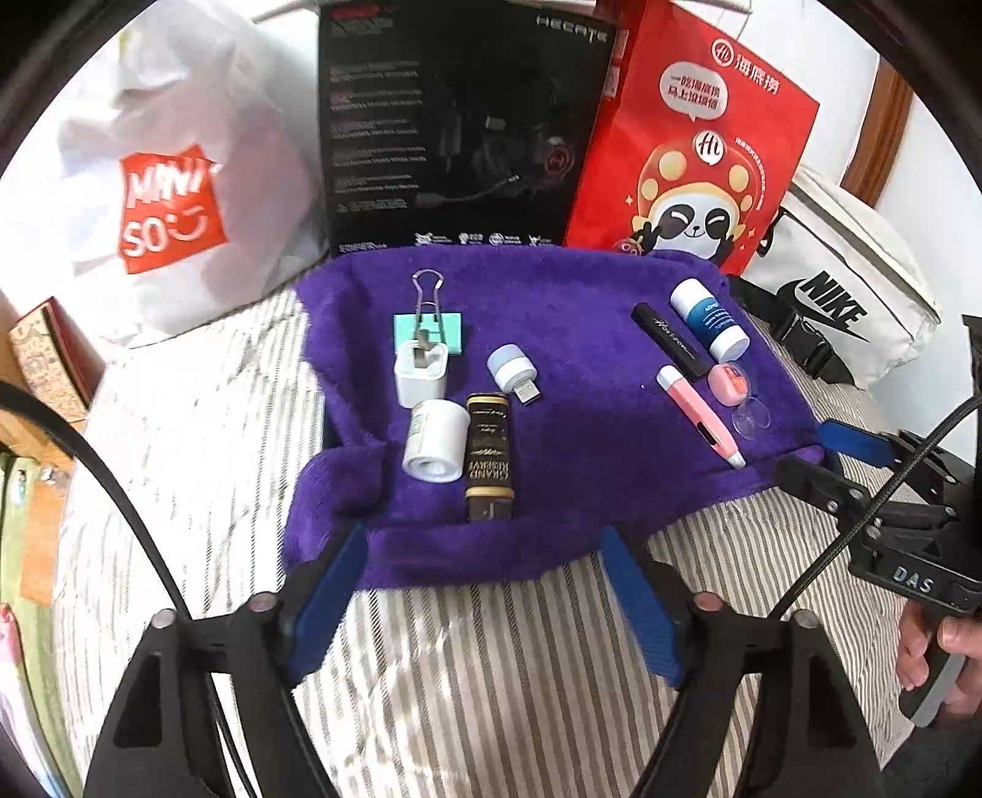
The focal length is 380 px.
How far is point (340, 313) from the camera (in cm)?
20.4
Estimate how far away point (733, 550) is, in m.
0.183
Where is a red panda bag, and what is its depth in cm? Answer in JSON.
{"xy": [699, 140], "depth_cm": 21.2}
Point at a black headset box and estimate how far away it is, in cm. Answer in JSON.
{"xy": [453, 123], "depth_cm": 20.7}
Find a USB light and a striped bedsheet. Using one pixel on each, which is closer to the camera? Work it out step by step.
USB light: at (515, 369), depth ≈ 20.7 cm
Striped bedsheet: at (491, 663), depth ≈ 14.4 cm
Depths: 14.4 < 20.7
Answer: striped bedsheet
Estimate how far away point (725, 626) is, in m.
0.060
